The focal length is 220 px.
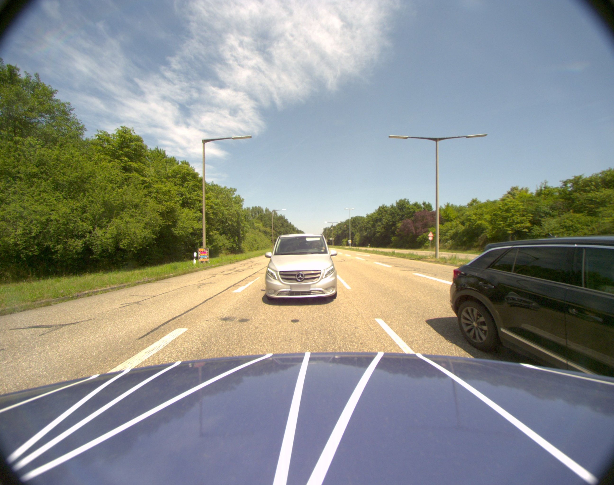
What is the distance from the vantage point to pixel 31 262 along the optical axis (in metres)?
10.5

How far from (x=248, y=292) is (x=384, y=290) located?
462 cm

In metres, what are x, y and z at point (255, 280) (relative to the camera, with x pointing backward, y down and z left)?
(-9.88, 1.63, 2.42)

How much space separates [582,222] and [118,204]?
36424mm

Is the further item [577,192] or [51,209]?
[577,192]

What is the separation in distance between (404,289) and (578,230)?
25609 mm

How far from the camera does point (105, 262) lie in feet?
43.9

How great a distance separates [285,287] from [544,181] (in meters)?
39.8

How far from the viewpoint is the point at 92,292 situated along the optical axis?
7163 millimetres

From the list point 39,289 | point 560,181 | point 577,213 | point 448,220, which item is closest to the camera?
point 39,289

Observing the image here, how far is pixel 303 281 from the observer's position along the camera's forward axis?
5.19 metres

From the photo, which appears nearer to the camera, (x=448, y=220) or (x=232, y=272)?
(x=232, y=272)

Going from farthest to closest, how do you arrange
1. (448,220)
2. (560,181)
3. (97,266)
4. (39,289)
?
1. (448,220)
2. (560,181)
3. (97,266)
4. (39,289)

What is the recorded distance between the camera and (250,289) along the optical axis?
7950 millimetres

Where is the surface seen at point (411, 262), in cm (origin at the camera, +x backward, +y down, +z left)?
(-1630, 133, -784)

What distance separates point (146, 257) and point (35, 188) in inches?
315

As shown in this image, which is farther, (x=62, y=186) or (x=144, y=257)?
(x=144, y=257)

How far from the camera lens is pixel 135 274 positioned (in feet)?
34.9

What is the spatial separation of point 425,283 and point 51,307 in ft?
38.3

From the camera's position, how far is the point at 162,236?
1769 centimetres

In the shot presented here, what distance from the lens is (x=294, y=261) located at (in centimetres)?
575

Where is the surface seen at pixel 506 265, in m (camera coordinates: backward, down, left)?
(-2.67, 0.26, -2.45)

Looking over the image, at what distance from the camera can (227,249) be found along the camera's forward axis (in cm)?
3099
